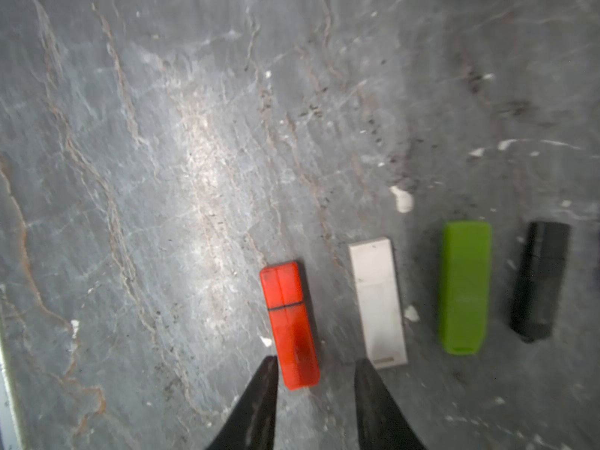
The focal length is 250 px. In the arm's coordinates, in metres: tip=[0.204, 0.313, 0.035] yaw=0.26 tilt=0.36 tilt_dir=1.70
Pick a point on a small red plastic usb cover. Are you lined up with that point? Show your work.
Small red plastic usb cover: pixel (297, 361)
Spot straight below the gripper: (320, 330)
Offset right in the image: about -0.011 m
Offset up in the image: about -0.010 m
Image right, in the arm's axes = (cos(yaw), sin(yaw)) = (cos(0.26), sin(0.26)) = (0.966, 0.257)
Image up, in the arm's axes = (-sin(yaw), cos(yaw)) = (-0.257, 0.966)
Move = offset right * image right + offset up * image up = -0.011 * (0.966, 0.257) + (-0.010) * (-0.257, 0.966) = (-0.008, -0.012) m
Goal = tip + move = (0.204, 0.313) + (-0.008, -0.012) = (0.196, 0.301) m
Length of the move = sqrt((-0.008)^2 + (-0.012)^2) = 0.014 m
Lined up (within 0.02 m)? 0.014 < 0.02, so yes
